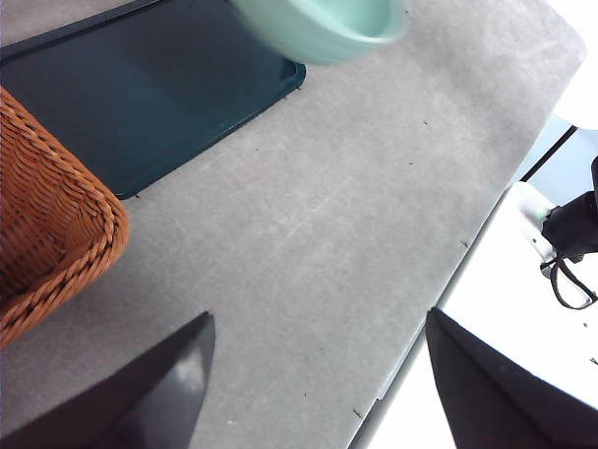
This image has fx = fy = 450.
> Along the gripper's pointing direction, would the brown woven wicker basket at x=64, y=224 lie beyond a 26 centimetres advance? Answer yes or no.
No
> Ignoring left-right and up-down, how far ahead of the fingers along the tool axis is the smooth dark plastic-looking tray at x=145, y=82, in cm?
32.1 centimetres
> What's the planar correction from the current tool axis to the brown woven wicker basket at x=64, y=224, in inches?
Left by 7.0 inches and down by 1.7 inches
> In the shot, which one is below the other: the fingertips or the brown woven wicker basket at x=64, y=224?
The fingertips
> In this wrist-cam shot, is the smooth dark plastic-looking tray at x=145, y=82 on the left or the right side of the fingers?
Left
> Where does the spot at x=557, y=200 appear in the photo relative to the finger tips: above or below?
Above
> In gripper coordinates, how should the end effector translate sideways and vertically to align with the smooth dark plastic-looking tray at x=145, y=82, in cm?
Left by 16.3 centimetres and up by 4.1 centimetres
